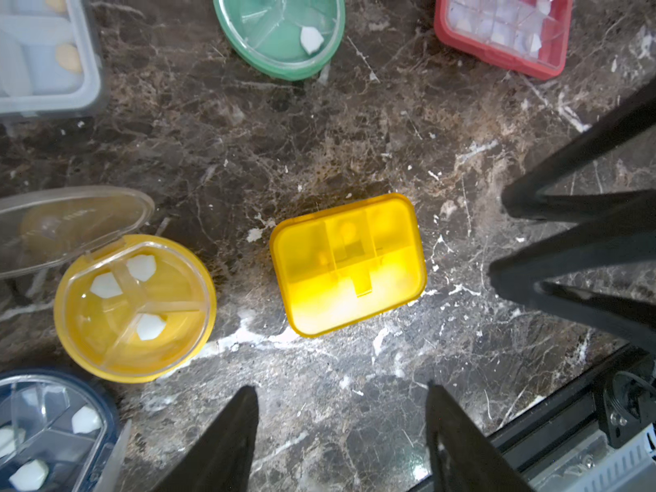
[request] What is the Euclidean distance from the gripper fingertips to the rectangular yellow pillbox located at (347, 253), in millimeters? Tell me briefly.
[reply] Right now, the rectangular yellow pillbox located at (347, 253) is 92 mm from the gripper tips.
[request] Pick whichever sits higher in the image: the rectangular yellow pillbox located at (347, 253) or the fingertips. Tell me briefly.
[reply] In the image, the rectangular yellow pillbox located at (347, 253) appears higher than the fingertips.
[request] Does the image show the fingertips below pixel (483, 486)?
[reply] No.
